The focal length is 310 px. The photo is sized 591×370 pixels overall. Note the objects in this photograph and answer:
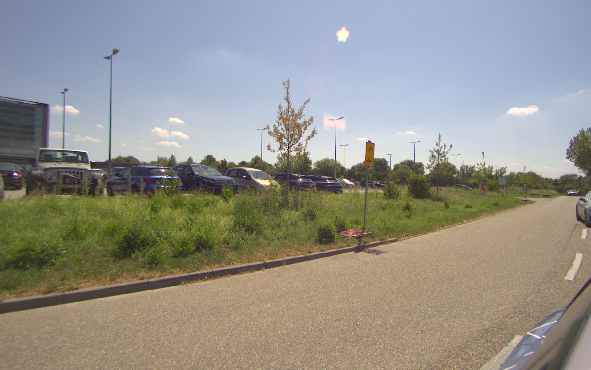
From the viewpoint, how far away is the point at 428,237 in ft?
29.7

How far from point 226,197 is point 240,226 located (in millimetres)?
4129

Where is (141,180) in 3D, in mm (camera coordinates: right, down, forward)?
(-5464, -48, 11150)

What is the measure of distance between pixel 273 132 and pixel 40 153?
848 centimetres

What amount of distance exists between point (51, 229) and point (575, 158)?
68101 millimetres

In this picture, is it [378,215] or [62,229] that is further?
[378,215]

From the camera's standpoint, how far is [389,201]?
49.4 feet

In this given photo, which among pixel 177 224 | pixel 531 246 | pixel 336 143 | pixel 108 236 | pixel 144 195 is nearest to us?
pixel 108 236

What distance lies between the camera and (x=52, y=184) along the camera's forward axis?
8902 mm

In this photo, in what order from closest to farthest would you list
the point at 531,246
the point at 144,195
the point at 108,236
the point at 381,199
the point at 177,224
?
the point at 108,236 < the point at 177,224 < the point at 531,246 < the point at 144,195 < the point at 381,199

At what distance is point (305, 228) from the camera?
8.23m

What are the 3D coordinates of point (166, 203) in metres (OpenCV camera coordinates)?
(-3.84, 0.65, 9.36)

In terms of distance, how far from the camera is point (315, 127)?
11.2m

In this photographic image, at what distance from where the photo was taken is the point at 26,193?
863cm

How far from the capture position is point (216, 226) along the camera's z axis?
6563 mm

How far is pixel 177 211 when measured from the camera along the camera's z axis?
27.0ft

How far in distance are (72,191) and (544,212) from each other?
74.9ft

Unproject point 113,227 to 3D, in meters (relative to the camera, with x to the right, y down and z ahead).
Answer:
(-3.64, 0.90, 6.24)

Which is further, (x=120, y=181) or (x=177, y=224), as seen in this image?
(x=120, y=181)

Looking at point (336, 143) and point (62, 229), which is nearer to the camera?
point (62, 229)

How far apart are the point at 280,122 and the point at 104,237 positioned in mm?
6802

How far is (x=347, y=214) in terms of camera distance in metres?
9.51

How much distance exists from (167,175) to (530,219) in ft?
53.5
